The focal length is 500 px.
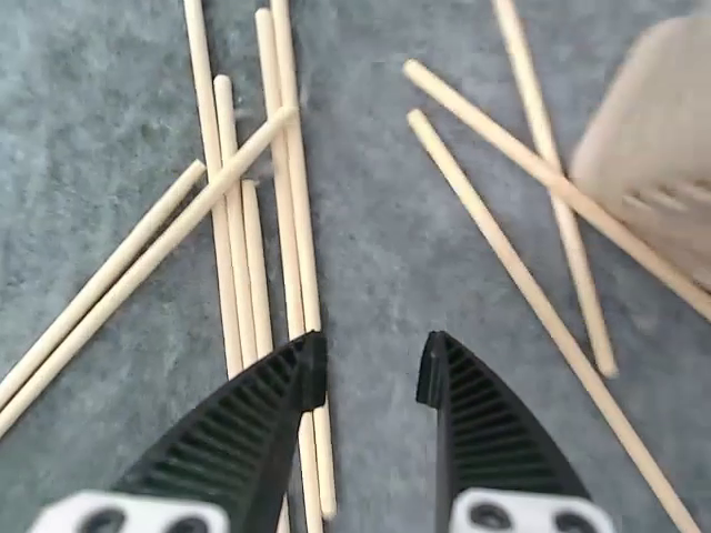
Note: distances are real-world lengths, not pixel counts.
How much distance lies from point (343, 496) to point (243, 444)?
0.339 ft

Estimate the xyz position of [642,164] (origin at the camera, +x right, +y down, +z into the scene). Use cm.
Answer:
(6.9, -2.6, 12.6)

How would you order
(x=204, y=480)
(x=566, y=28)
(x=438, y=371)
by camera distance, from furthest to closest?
(x=566, y=28)
(x=438, y=371)
(x=204, y=480)

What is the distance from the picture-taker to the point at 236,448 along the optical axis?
8.9cm

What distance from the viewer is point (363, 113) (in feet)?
0.572

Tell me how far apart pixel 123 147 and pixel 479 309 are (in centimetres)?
13.9

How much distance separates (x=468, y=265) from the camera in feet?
0.568

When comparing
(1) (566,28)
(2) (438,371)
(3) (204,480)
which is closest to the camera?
(3) (204,480)

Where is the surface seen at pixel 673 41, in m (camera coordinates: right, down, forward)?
(0.094, -0.069, 0.153)

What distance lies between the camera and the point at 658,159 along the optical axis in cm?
11.7

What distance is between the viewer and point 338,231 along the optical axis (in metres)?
0.176

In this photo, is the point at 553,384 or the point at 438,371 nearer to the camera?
the point at 438,371

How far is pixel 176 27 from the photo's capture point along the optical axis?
0.178 metres

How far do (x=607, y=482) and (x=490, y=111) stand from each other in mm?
133

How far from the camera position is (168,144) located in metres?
0.179

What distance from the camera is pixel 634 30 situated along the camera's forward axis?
16.7 cm

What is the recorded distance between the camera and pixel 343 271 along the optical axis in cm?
17.6

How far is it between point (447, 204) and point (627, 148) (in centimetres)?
5.7

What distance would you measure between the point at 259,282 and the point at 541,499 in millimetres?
120

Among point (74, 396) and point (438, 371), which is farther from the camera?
point (74, 396)

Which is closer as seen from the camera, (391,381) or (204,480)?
(204,480)

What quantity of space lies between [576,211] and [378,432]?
101 mm

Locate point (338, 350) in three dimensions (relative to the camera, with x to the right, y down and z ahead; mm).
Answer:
(-10, 30, 177)
